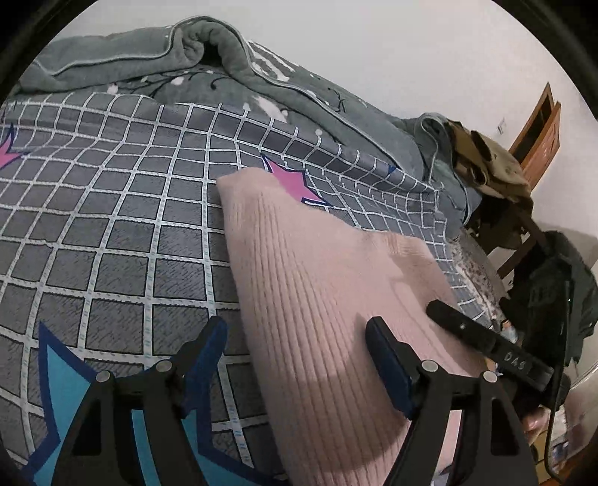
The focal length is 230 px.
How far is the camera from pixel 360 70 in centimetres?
56.1

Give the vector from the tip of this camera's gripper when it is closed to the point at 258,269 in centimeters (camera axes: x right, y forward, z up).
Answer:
(-2.1, 0.0, 2.9)

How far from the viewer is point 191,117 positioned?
0.826 ft

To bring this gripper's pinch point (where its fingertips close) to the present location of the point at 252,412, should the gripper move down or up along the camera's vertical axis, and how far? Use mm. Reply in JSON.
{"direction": "down", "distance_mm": 49}

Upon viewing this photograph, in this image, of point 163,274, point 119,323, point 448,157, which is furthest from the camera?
point 448,157

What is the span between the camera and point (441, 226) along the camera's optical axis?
20.05 inches

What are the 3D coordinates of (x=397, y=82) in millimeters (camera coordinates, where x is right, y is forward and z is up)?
(381, 603, 665)

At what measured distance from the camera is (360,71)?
566 mm

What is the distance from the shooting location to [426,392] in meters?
0.06

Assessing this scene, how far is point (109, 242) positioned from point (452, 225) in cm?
73.8

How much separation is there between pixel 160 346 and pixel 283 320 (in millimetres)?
72

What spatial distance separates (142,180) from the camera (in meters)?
0.19

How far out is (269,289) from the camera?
0.12m

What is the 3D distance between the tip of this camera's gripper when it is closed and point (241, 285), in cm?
3.8

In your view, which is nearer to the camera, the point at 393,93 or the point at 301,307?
the point at 301,307

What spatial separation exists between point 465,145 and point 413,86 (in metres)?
0.42

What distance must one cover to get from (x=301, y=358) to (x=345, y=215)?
0.886 ft

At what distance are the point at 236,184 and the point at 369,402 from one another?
0.19 metres

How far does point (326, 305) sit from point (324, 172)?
0.34 metres

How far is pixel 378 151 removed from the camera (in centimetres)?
41.6

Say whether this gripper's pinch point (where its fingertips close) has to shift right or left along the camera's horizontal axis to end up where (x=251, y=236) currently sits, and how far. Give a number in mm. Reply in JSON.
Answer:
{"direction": "left", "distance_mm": 28}

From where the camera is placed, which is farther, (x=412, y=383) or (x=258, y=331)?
(x=258, y=331)

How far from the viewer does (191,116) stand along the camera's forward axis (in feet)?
0.82

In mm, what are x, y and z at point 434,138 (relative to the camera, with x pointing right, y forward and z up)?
(389, 489, 339)

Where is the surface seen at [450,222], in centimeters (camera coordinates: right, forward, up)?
(44.0, 54.2, 10.7)

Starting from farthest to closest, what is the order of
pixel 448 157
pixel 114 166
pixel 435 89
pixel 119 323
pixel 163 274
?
pixel 435 89, pixel 448 157, pixel 114 166, pixel 163 274, pixel 119 323
